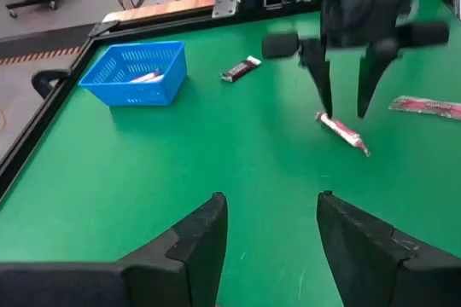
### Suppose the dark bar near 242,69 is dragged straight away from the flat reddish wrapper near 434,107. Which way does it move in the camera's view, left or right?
left

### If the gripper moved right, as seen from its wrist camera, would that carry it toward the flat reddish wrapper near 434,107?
yes

